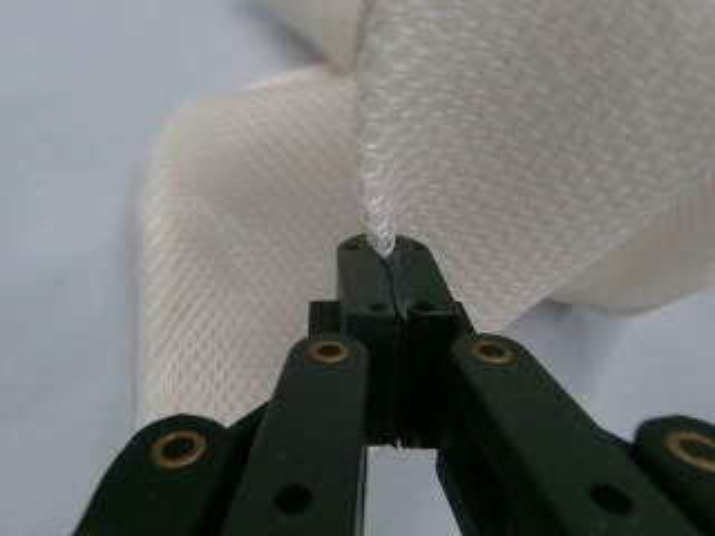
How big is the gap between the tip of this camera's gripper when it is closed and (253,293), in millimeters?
89

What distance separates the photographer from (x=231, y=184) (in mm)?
198

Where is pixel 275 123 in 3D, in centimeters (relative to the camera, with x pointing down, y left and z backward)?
(-6.1, 3.5, -20.5)

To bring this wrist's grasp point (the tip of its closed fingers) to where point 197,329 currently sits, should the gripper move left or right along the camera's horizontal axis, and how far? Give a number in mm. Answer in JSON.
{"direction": "left", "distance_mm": 62}

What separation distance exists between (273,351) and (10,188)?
0.112 metres

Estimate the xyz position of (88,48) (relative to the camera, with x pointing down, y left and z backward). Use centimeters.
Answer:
(-9.6, 11.7, -20.3)

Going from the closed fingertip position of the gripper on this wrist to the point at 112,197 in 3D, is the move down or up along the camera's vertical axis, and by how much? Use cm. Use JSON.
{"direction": "up", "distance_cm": 2.9}

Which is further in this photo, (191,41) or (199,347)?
(191,41)

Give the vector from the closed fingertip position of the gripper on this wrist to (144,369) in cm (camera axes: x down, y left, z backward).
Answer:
(3.2, 7.6, -4.8)

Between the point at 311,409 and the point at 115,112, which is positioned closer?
the point at 311,409

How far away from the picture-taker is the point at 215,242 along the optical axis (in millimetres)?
190

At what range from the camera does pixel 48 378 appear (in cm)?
14.8

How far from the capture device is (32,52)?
0.191 metres

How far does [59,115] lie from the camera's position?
7.29 inches

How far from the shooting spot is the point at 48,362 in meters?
0.149

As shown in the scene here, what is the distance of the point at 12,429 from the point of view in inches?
5.43

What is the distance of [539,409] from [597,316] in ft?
0.769

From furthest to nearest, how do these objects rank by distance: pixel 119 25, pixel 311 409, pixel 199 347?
pixel 119 25 → pixel 199 347 → pixel 311 409

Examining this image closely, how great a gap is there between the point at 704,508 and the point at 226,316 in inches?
6.07

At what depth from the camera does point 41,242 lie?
0.536ft

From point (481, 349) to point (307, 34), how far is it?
23.1cm

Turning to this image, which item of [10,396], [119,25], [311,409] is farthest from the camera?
[119,25]

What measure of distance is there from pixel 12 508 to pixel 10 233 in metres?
0.088

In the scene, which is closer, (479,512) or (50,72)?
(479,512)

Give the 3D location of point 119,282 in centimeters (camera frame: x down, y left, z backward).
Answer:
(0.5, 8.6, -17.0)

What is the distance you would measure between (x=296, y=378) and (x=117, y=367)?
0.373 ft

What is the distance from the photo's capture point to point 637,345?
0.277 metres
